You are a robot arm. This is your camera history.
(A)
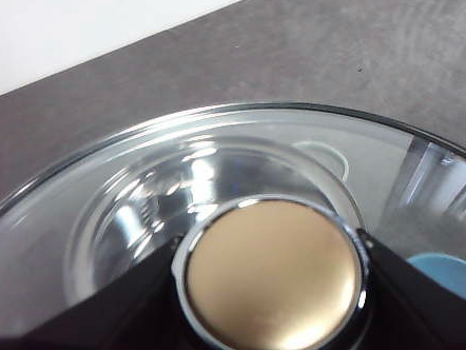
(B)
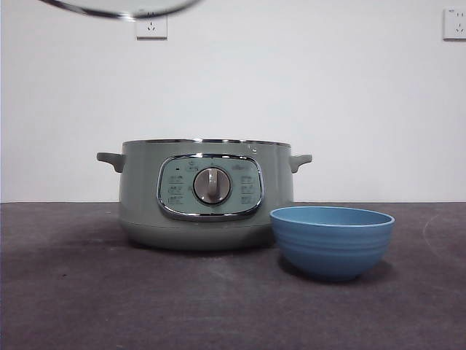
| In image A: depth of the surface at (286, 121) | 21 centimetres |
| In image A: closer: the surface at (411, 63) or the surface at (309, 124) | the surface at (309, 124) |
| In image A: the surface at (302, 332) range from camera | 9 centimetres |
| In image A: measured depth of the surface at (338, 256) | 10 centimetres |
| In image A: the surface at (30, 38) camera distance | 69 centimetres |
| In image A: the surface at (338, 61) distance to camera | 76 centimetres |
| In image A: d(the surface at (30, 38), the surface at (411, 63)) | 58 centimetres |
